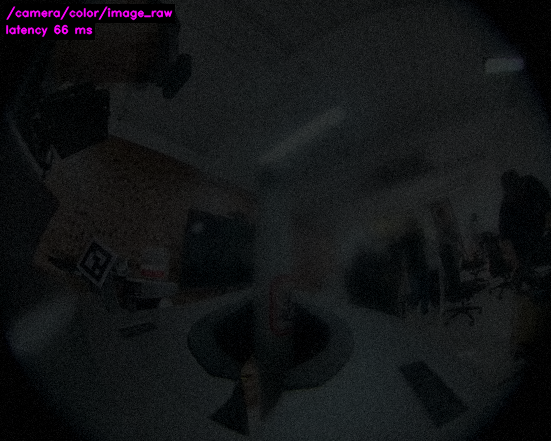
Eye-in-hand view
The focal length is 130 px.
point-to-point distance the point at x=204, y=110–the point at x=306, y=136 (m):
1.4
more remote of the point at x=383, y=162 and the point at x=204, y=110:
point at x=383, y=162
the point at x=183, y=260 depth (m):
1.0
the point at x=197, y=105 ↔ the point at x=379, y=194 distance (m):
4.1
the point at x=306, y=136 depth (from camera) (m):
1.4
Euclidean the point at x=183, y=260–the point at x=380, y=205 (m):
5.9
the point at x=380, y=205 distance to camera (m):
4.1
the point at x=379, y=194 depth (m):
2.7
